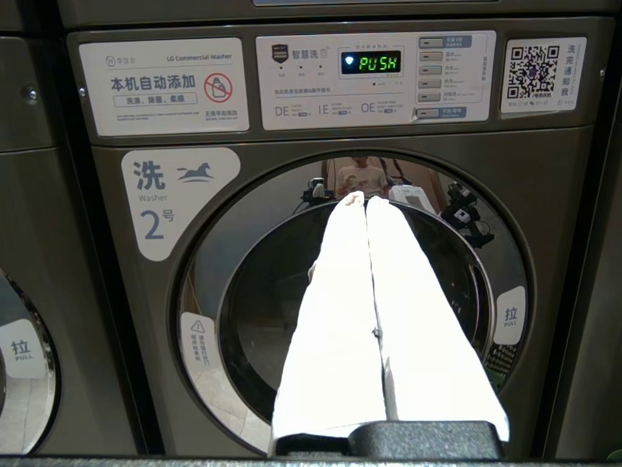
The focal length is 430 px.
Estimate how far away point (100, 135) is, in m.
0.521
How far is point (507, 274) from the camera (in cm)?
63.0
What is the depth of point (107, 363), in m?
0.685
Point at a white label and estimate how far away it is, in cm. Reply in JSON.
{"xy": [166, 85], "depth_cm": 49.5}
